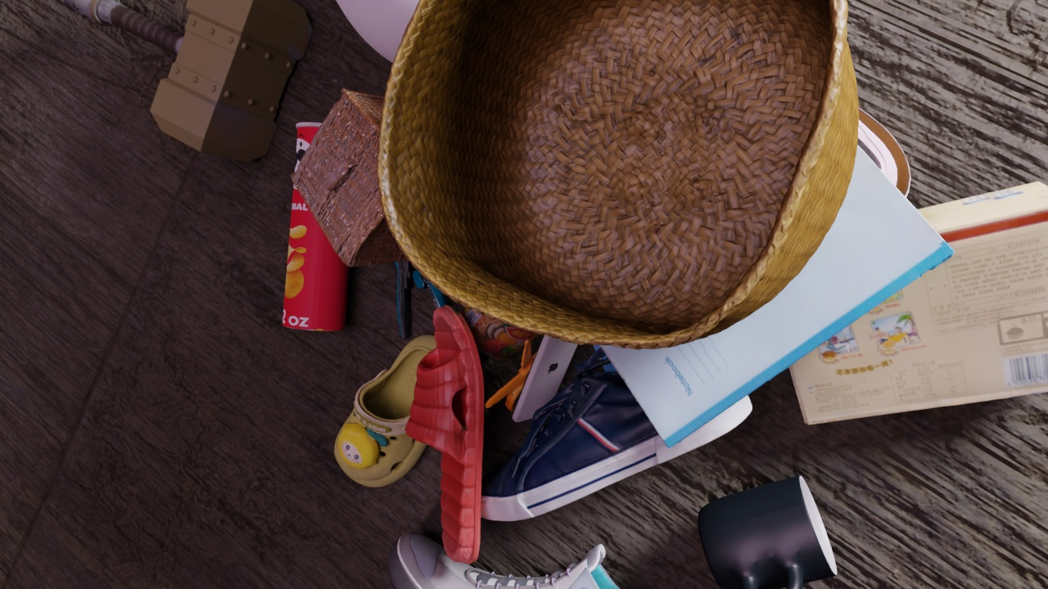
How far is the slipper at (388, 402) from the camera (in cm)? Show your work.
Edges: (428, 335), (361, 485)
True size across the line of sight ~ 17.4 cm
Apparent size = sqrt((428 - 361)**2 + (485 - 335)**2) = 164 px
Focal length ~ 750 px
Distance from the camera = focal length * true size / apparent size = 750 * 17.4 / 164 = 79.6 cm
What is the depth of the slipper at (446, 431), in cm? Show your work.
Edges: (451, 308), (451, 560)
True size across the line of sight ~ 24.1 cm
Apparent size = 560 - 308 = 252 px
Distance from the camera = focal length * true size / apparent size = 750 * 24.1 / 252 = 71.7 cm
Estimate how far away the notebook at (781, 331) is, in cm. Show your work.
Edges: (632, 394), (911, 202)
True size across the line of sight ~ 26.6 cm
Apparent size = sqrt((911 - 632)**2 + (394 - 202)**2) = 339 px
Distance from the camera = focal length * true size / apparent size = 750 * 26.6 / 339 = 58.8 cm
